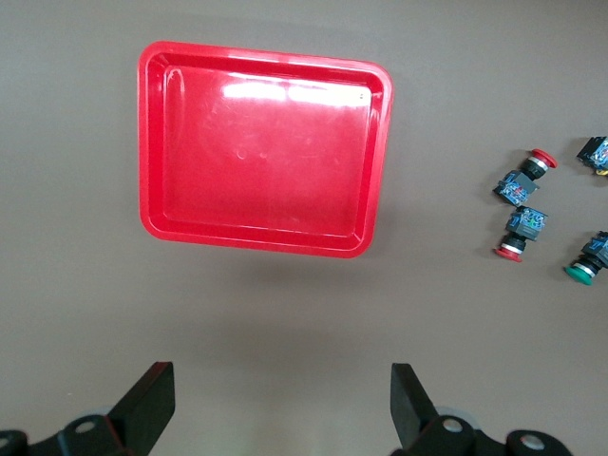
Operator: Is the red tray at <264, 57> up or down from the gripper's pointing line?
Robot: Up
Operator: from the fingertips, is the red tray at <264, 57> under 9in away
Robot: No
